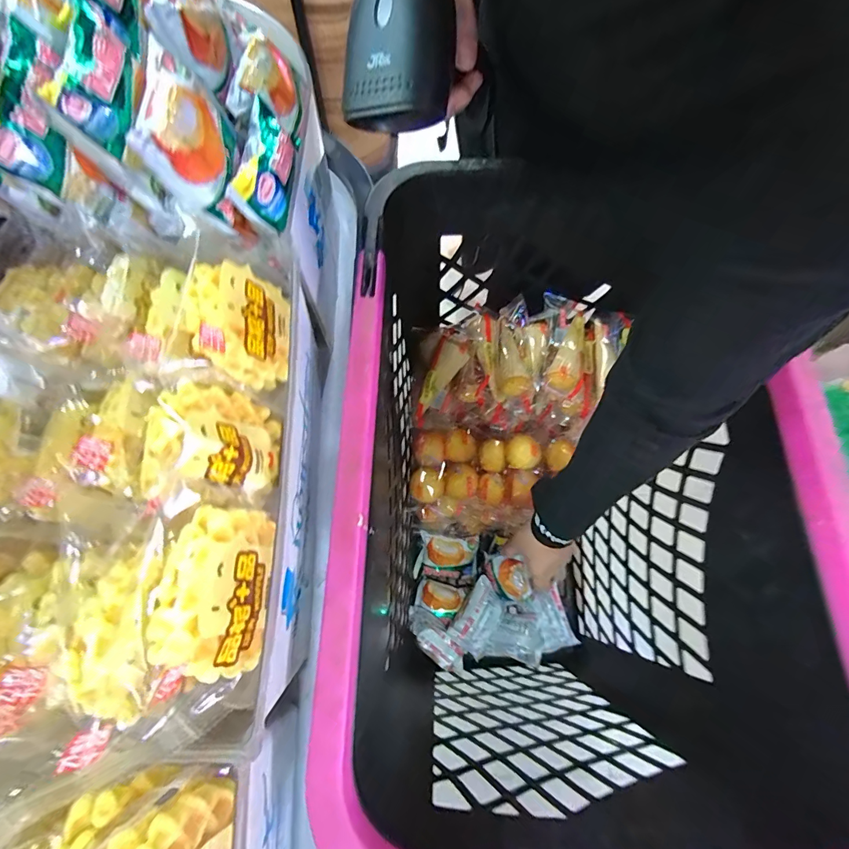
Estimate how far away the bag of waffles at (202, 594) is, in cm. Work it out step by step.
Endpoints: (219, 506), (198, 681)
Real span ~ 8.6 cm
Apparent span = sqrt((219 - 198)**2 + (681 - 506)**2) = 176 px
Focal length ~ 410 px
Depth = focal length * real span / apparent span = 410 * 8.6 / 176 = 20.0 cm
